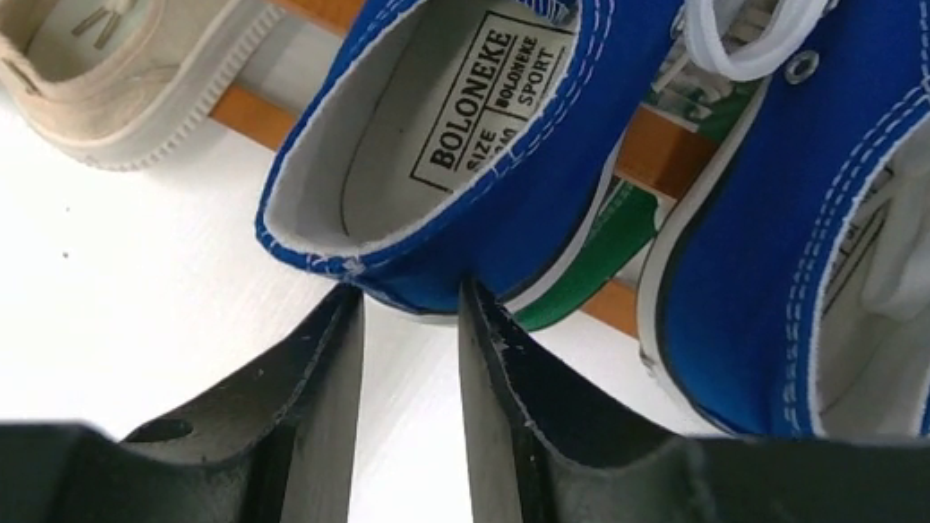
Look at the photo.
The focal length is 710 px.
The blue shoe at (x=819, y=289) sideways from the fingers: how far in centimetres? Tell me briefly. 7.6 cm to the right, approximately.
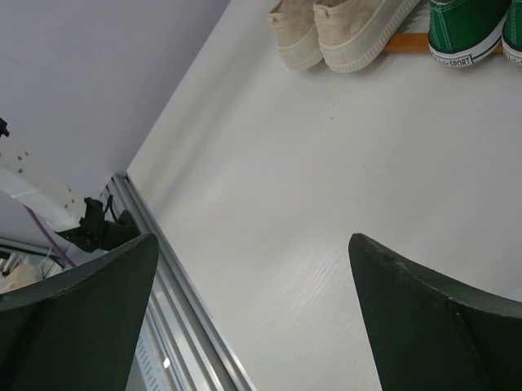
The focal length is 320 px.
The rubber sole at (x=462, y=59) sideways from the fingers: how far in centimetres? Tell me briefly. 20.6 cm to the right, approximately.
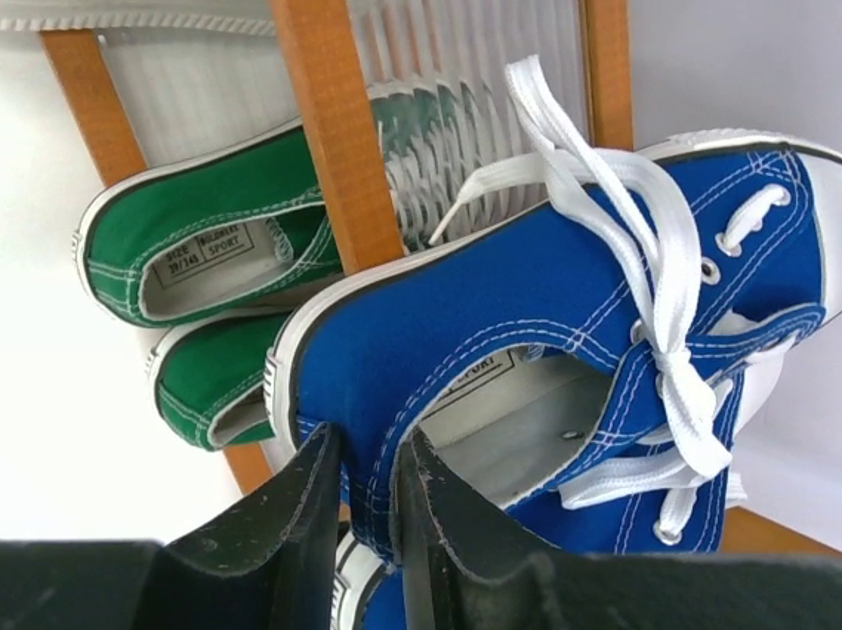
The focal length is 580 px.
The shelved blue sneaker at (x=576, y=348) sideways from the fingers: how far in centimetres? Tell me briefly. 5.4 cm to the right, approximately.
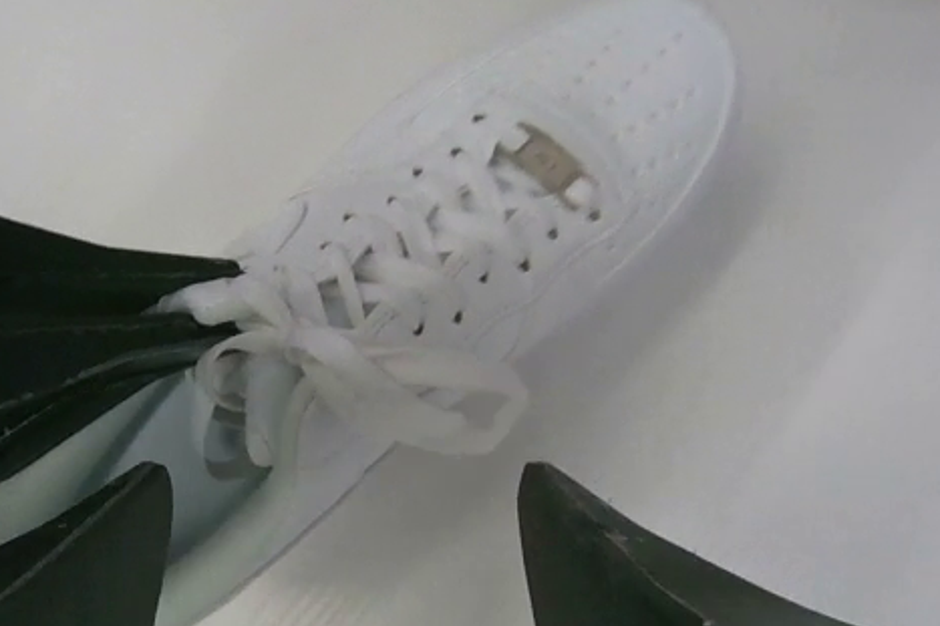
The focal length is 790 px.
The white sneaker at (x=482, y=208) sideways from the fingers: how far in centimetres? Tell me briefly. 3.4 cm to the right, approximately.
